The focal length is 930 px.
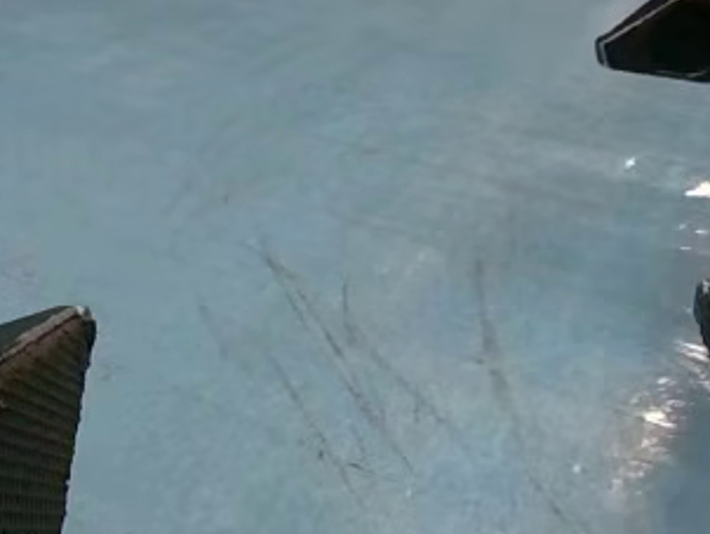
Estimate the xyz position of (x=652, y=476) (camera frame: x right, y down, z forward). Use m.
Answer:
(0.055, 0.039, 0.176)

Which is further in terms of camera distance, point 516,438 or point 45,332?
point 516,438

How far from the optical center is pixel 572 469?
17.8 cm

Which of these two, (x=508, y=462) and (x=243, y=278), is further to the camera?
(x=243, y=278)

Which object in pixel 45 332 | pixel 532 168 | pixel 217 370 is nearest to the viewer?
pixel 45 332

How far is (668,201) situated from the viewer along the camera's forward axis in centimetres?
25.0

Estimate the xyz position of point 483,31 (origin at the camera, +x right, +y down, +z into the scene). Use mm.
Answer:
(48, -87, 341)

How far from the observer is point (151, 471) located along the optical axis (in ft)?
0.571

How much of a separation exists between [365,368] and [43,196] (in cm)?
10.8

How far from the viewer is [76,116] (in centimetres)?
28.5

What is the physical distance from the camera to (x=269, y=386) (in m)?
0.192

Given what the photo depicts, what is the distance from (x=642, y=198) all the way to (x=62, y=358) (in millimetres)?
191

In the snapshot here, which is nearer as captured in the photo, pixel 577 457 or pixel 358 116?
pixel 577 457

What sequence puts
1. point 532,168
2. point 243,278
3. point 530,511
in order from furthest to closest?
point 532,168
point 243,278
point 530,511

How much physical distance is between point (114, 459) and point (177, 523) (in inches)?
0.78

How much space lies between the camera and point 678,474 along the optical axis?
0.581ft

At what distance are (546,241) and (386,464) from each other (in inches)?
3.31

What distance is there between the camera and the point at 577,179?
25.8 cm

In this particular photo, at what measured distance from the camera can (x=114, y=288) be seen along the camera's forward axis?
0.217 meters

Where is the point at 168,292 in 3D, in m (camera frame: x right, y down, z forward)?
(-0.044, 0.006, 0.216)

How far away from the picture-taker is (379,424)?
185 mm

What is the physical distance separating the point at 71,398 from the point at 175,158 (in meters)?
0.174
